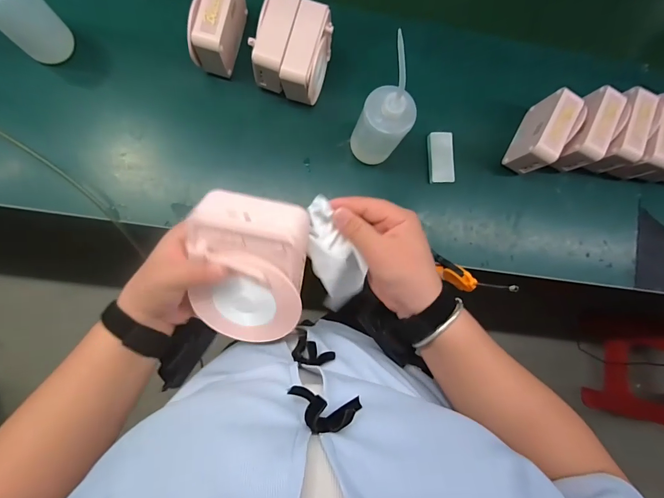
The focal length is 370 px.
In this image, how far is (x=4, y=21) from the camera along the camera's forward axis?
508mm

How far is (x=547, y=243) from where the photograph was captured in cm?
68.2

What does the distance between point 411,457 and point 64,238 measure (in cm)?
155.2

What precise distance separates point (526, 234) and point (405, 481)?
582 millimetres

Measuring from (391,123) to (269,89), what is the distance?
23.2 centimetres

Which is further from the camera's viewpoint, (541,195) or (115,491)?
(541,195)

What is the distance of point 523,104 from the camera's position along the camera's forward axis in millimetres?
684

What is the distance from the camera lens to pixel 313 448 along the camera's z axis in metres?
0.226

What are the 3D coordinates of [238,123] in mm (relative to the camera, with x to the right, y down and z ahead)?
(-160, -215, 633)

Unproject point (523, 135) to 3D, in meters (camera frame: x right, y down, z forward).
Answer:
(0.335, -0.198, 0.645)

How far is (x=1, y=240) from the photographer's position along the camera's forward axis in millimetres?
1276

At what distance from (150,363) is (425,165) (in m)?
0.533

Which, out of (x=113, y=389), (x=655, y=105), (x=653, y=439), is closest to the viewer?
(x=113, y=389)

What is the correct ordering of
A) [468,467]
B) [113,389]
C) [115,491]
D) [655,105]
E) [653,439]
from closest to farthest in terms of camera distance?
1. [115,491]
2. [468,467]
3. [113,389]
4. [655,105]
5. [653,439]

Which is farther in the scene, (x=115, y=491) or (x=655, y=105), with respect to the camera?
(x=655, y=105)

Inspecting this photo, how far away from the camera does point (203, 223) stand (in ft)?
0.970

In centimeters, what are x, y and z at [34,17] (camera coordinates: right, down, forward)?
(-42.1, -32.8, 52.1)

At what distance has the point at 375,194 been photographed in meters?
0.664

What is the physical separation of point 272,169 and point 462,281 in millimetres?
373

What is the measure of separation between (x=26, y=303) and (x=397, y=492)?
1594 mm

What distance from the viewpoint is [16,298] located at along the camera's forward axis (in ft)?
4.297

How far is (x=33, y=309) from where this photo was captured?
52.63 inches

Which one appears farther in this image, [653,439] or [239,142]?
[653,439]
